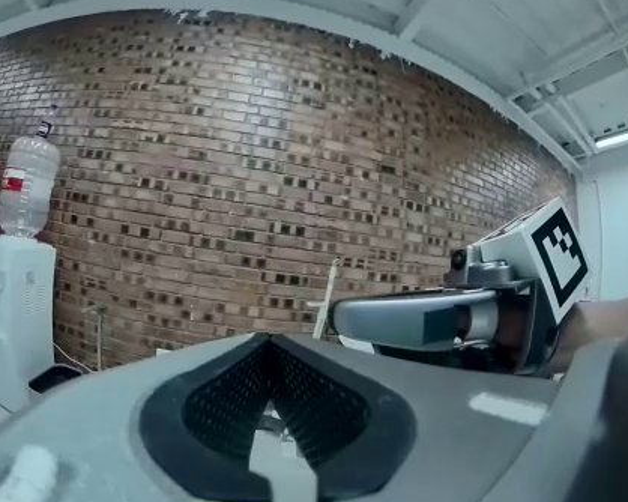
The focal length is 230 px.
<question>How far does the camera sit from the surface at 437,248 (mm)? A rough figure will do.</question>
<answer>Approximately 1388 millimetres.</answer>
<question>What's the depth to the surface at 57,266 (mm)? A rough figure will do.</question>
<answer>Approximately 715 millimetres.</answer>
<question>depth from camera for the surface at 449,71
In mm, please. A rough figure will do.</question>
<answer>Approximately 1460 millimetres.</answer>
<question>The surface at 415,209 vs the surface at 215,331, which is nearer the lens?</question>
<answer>The surface at 215,331.</answer>
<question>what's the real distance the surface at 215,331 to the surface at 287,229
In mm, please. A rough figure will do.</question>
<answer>Approximately 612 millimetres.</answer>
